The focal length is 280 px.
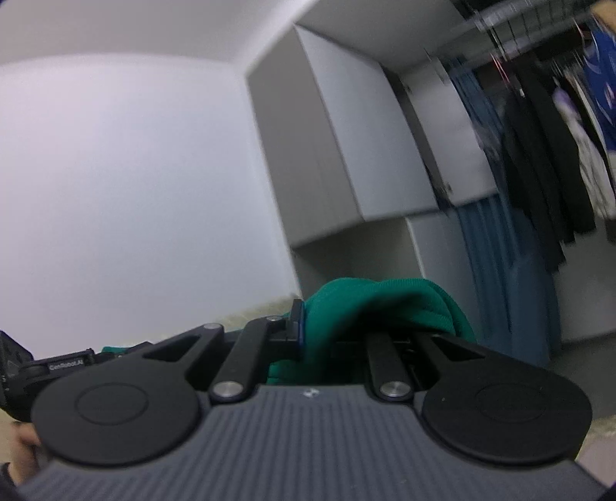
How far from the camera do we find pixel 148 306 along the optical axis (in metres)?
0.927

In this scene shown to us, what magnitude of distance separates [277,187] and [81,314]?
3.725 feet

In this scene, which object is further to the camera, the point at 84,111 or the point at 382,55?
the point at 382,55

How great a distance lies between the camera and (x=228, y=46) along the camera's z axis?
1.262m

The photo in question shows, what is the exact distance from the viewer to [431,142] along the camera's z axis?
194.4 centimetres

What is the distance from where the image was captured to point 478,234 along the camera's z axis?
1.793m

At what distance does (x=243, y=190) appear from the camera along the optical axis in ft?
4.348

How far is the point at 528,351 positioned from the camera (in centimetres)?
107.0

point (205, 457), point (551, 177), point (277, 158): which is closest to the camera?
point (205, 457)

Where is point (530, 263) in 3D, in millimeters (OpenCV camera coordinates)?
(1095, 97, 1106)

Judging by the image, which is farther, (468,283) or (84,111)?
(468,283)

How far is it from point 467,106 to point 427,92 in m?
0.383

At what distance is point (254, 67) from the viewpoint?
151.2cm

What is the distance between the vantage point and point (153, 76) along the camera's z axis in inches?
42.52

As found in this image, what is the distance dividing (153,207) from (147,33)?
90.8 cm

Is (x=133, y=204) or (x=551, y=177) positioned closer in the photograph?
(x=551, y=177)

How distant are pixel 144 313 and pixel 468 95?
7.498 feet

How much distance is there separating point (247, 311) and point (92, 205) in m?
0.780

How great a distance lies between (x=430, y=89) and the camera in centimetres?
185.3

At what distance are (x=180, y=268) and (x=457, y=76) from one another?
217.0 centimetres

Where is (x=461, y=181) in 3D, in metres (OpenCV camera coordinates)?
(1.089, -0.448, 1.823)

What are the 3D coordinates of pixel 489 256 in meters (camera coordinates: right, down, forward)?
(1.269, 0.091, 1.742)

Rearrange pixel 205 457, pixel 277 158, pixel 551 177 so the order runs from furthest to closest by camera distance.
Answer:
1. pixel 277 158
2. pixel 551 177
3. pixel 205 457
